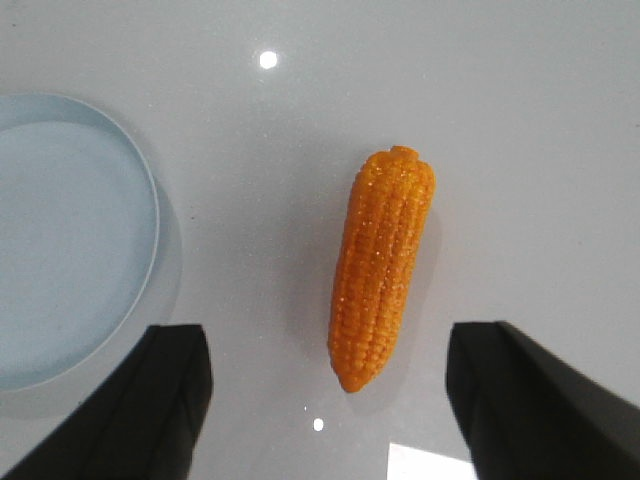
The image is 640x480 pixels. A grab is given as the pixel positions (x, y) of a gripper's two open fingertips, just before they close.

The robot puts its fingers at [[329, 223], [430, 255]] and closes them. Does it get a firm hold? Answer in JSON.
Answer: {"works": true}

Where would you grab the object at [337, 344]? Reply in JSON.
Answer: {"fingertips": [[321, 253], [427, 282]]}

